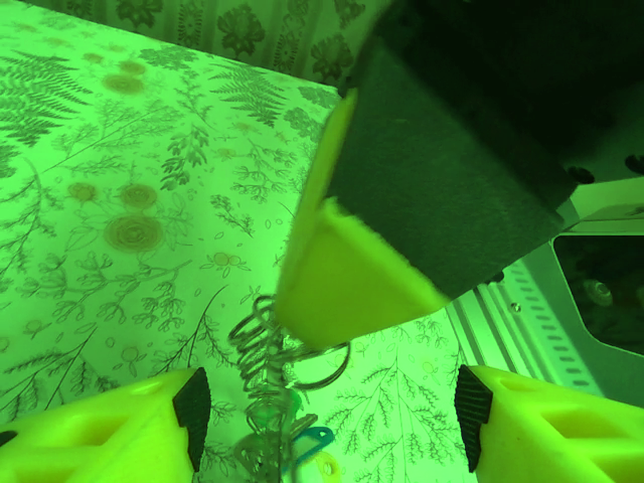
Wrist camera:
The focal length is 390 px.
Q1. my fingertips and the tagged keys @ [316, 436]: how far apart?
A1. about 15.8cm

